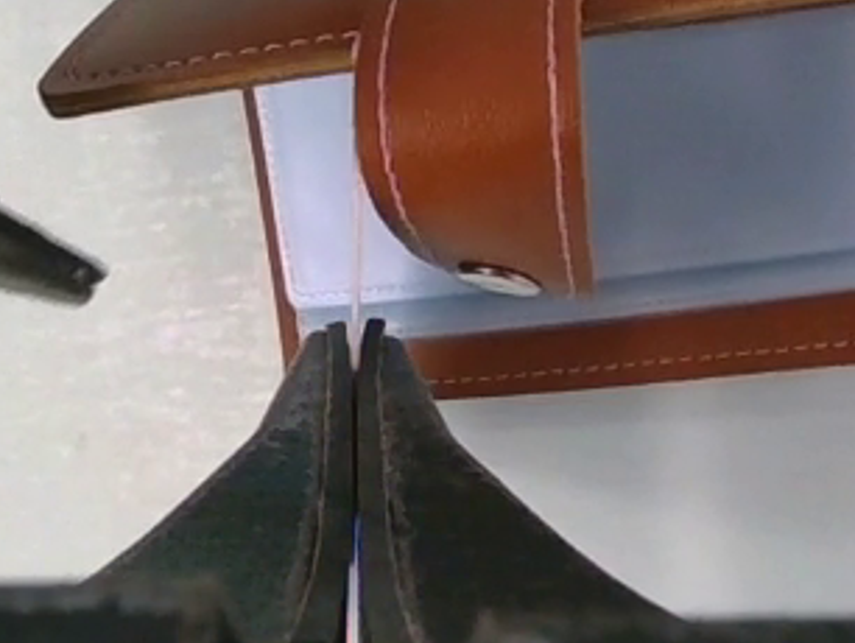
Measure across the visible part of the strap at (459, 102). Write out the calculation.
Real size ≈ 2.3 cm
Endpoints: (353, 106), (582, 98)
Size in pixels = √((582 - 353)² + (106 - 98)²) = 229 px
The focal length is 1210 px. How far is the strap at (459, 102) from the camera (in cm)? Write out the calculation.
Distance = focal length · real size / size in pixels = 1210 · 2.3 / 229 = 12.2 cm
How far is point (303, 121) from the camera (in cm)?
18.6
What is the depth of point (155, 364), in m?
0.225
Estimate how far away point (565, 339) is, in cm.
18.6
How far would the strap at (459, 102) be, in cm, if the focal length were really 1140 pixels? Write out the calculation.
Distance = focal length · real size / size in pixels = 1140 · 2.3 / 229 = 11.4 cm
